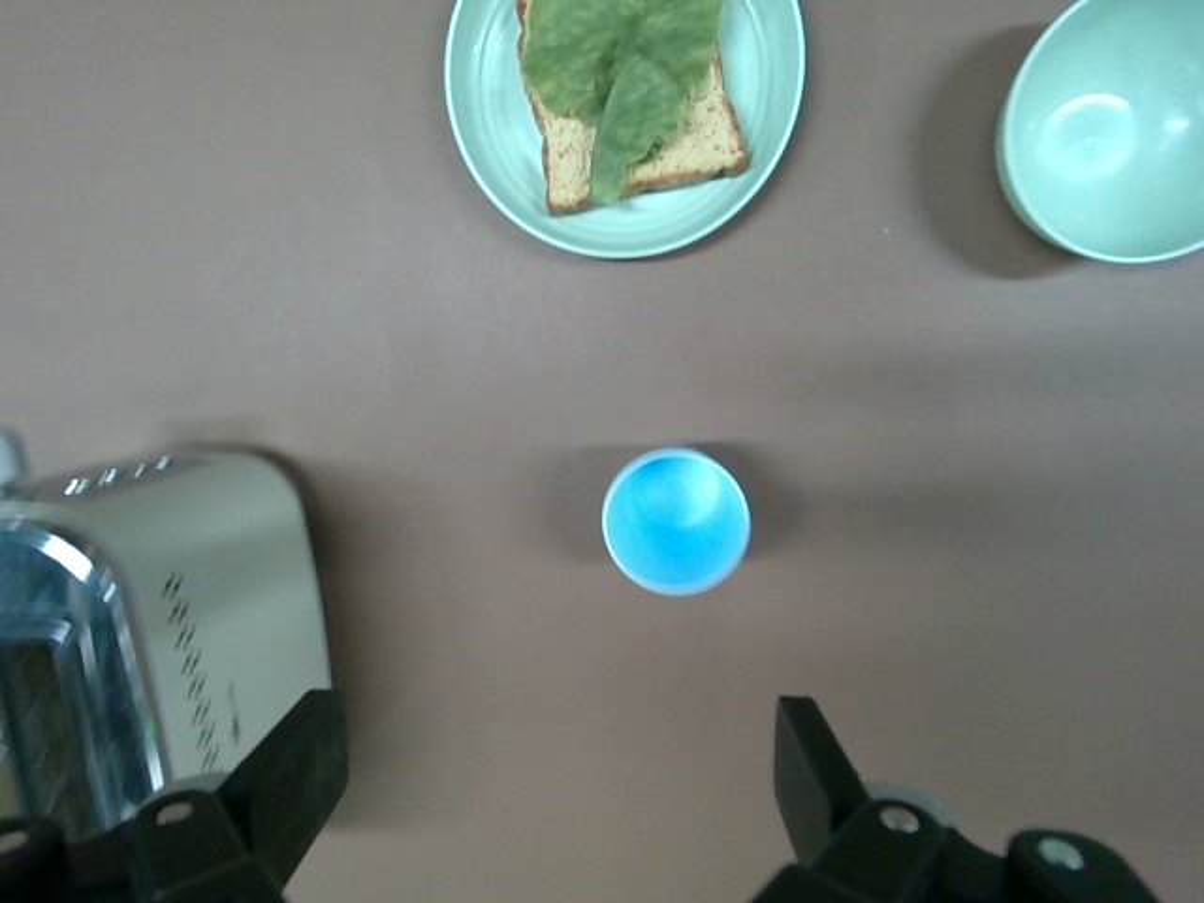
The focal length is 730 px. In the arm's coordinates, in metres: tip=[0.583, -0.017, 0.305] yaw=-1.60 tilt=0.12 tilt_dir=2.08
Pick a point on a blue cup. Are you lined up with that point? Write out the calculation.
Blue cup: pixel (674, 508)
Going straight down, the gripper lands at: (638, 493)
Error right in the picture ≈ 0.021 m
Error up in the picture ≈ -0.012 m
Picture right, in the arm's axes = (cos(yaw), sin(yaw)) = (cos(-1.60), sin(-1.60)) = (-0.029, -1.000)
Picture up, in the arm's axes = (-sin(yaw), cos(yaw)) = (1.000, -0.029)
Move = error right × picture right + error up × picture up = 0.021 × (-0.029, -1.000) + (-0.012) × (1.000, -0.029) = (-0.013, -0.021) m
Target = tip + move = (0.583, -0.017) + (-0.013, -0.021) = (0.570, -0.038) m
Length of the move = √((-0.013)² + (-0.021)²) = 0.025 m
Lined up (within 0.02 m)? 0.025 ≥ 0.02, so no
